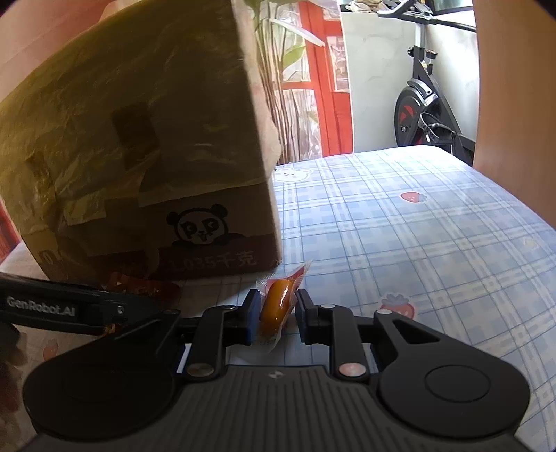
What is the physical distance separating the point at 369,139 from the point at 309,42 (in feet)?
3.57

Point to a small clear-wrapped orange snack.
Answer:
[275,307]

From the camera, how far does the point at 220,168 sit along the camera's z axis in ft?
0.49

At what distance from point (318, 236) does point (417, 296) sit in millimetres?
102

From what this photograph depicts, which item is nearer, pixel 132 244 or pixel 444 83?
pixel 132 244

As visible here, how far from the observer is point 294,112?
0.54 metres

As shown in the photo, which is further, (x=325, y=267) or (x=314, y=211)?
(x=314, y=211)

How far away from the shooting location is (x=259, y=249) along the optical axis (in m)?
0.19

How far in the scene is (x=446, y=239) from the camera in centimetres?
19.0

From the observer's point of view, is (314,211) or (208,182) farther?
(314,211)

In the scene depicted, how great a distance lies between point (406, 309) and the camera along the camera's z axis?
147mm

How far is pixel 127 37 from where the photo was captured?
0.10m

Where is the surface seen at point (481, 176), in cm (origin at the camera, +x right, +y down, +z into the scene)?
(29.1, -7.6, 27.1)

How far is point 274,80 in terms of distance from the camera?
49.4cm

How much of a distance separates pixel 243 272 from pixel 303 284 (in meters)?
0.05

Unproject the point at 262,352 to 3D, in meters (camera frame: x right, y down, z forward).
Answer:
(-0.006, 0.064, 0.127)

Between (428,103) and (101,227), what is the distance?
1.17 metres

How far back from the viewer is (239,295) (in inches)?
7.25
